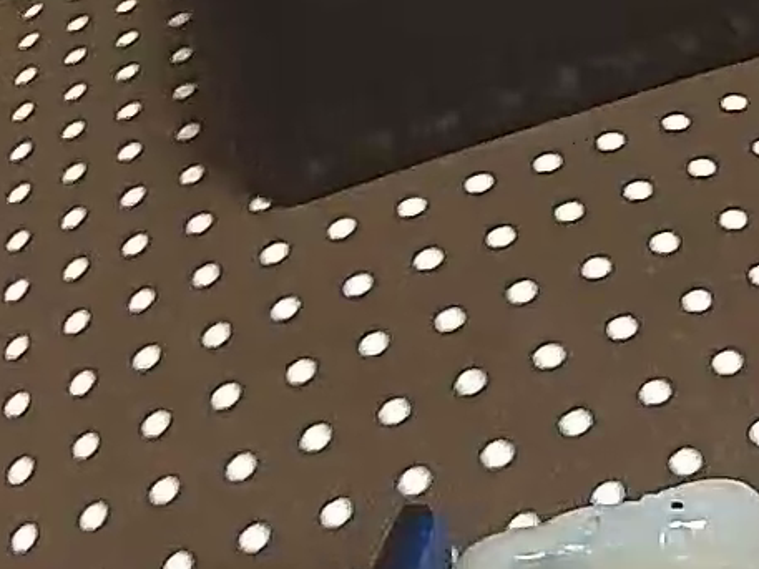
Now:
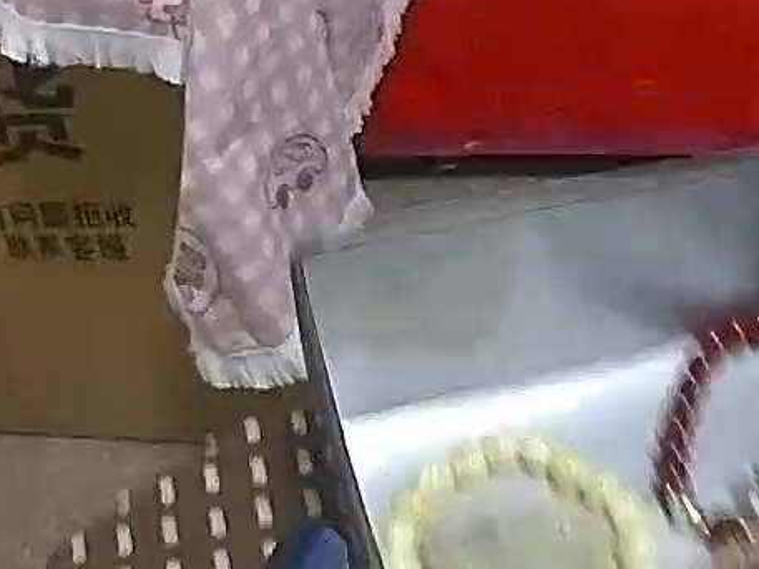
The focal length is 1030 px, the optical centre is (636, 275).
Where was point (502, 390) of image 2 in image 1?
out of view
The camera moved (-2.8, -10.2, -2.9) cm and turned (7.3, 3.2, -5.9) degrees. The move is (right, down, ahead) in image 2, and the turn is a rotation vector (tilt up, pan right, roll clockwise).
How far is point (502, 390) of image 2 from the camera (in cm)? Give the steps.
Same point in image 1: out of view, so can't triangulate
Depth ≈ 26.3 cm
